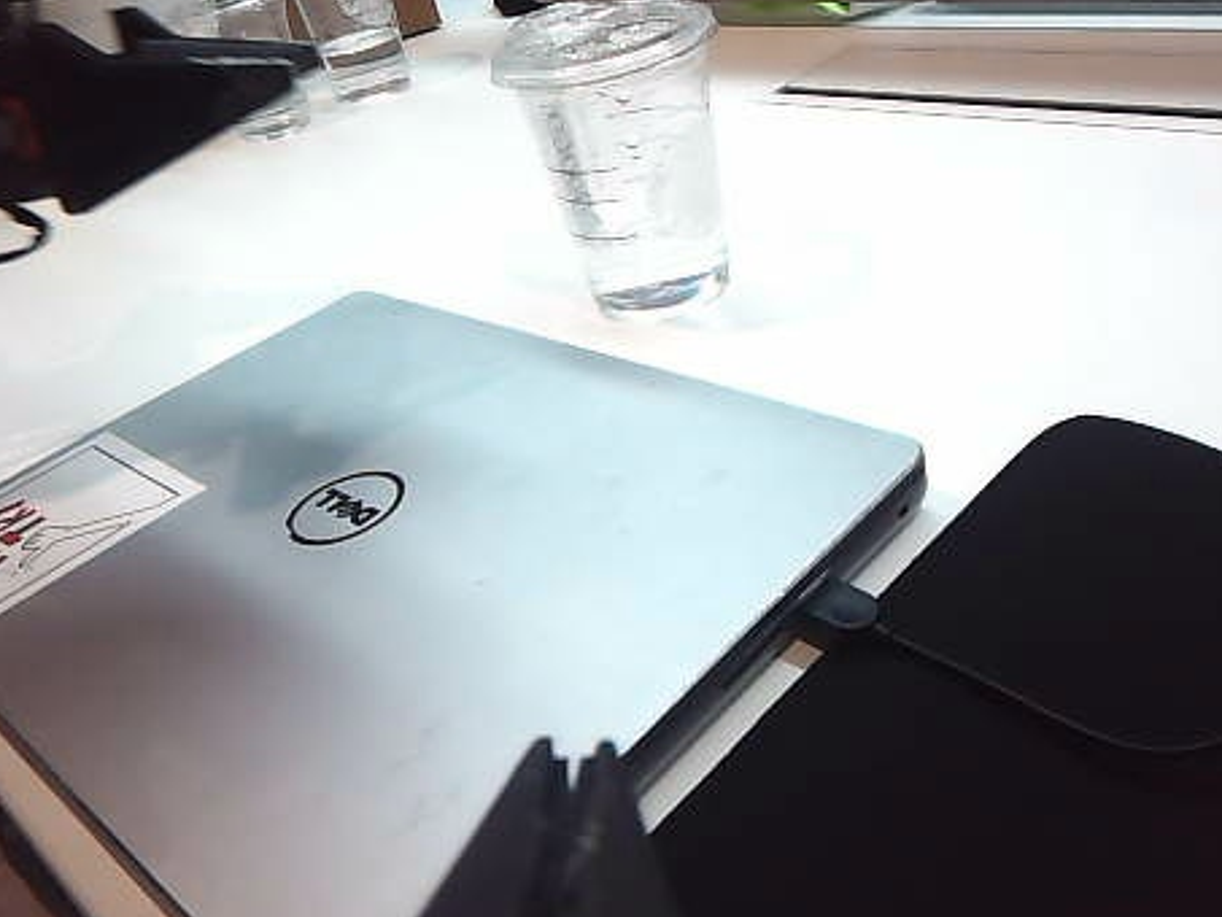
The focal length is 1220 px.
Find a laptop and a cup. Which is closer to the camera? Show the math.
Laptop: pixel (279, 621), depth ≈ 36.5 cm
Cup: pixel (608, 76), depth ≈ 47.0 cm
Comparison: 36.5 < 47.0
Answer: laptop
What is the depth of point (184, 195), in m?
0.864
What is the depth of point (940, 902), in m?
0.252
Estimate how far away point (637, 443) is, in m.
0.412
